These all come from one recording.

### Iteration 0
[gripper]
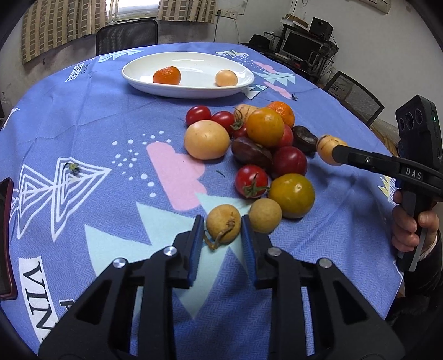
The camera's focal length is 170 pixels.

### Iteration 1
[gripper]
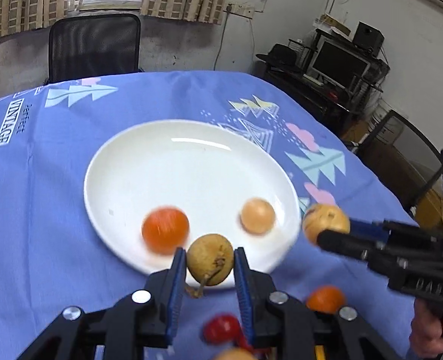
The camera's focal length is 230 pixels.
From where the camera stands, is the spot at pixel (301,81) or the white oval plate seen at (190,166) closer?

the white oval plate seen at (190,166)

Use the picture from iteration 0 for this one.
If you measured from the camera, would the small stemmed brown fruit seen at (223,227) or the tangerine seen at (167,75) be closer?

the small stemmed brown fruit

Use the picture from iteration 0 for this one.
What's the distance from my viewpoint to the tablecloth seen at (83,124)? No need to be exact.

approx. 169mm

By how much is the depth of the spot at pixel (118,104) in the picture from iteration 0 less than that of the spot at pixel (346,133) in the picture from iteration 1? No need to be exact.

1171mm

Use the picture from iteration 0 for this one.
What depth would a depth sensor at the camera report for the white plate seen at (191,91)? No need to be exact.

approx. 206mm

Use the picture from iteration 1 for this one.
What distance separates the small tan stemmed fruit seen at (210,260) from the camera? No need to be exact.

approx. 106mm

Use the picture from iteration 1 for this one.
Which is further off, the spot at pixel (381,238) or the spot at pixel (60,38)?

the spot at pixel (60,38)

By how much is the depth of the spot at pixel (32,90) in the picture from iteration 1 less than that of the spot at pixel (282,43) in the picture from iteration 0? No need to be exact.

1005mm

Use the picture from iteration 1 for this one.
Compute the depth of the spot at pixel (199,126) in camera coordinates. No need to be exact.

approx. 353mm

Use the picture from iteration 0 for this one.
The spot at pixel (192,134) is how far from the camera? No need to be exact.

approx. 159mm

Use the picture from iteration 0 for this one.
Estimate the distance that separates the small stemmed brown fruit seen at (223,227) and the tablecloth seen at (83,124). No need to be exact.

approx. 225mm

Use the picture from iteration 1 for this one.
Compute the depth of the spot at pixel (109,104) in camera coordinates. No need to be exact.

approx. 389mm

